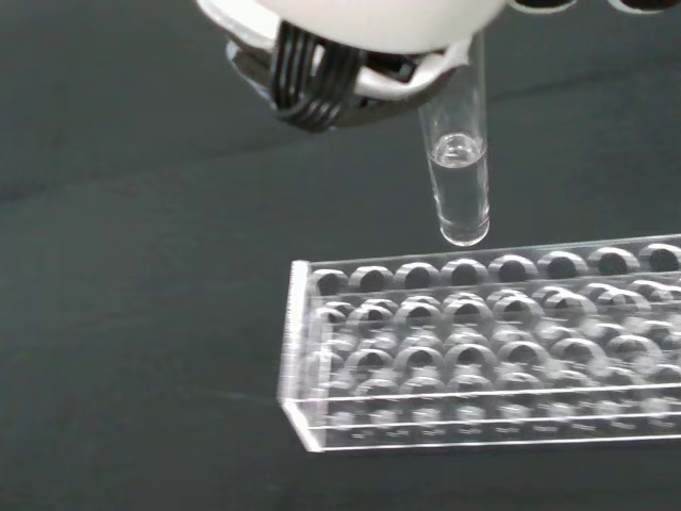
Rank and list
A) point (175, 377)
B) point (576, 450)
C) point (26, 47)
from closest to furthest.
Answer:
point (576, 450)
point (175, 377)
point (26, 47)

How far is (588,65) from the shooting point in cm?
50.4

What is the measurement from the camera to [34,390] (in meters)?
0.42

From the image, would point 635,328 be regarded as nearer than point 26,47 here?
Yes

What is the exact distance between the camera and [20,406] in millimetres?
412

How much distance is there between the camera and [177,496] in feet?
1.19

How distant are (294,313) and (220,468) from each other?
0.324 ft

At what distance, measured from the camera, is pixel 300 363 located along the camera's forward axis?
0.35 meters

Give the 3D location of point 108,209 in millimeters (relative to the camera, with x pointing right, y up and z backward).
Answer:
(-179, 36, -498)

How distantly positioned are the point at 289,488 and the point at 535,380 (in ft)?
0.48

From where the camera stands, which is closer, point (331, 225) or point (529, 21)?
point (331, 225)

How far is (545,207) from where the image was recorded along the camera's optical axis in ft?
1.43

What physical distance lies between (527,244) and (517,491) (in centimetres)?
15.6

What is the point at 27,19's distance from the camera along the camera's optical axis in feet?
2.20

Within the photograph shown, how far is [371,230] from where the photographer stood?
447mm

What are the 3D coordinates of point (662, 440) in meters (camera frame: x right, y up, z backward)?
(0.165, -0.096, -0.341)
